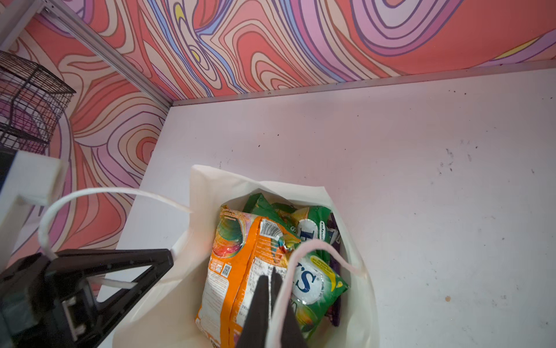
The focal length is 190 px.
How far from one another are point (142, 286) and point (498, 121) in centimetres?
56.7

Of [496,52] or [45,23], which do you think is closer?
[496,52]

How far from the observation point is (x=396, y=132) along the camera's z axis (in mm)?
395

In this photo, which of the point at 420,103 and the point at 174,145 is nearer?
the point at 420,103

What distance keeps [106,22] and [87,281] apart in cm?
65.6

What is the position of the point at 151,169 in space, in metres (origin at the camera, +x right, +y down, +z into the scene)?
(-0.388, -0.013, 0.660)

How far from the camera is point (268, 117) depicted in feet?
1.777

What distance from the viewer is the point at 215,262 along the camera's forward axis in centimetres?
23.0

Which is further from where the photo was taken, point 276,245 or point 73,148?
point 73,148

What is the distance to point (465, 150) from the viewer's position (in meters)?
0.342

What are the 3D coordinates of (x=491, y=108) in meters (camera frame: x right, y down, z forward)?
(0.403, -0.108, 0.349)

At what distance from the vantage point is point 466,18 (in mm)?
336

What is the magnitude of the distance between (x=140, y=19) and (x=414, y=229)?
745 mm

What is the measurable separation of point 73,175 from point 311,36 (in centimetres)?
71.7

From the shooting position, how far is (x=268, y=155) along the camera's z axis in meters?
0.497

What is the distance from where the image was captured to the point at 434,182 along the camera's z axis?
343mm

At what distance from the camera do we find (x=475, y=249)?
29.5 cm
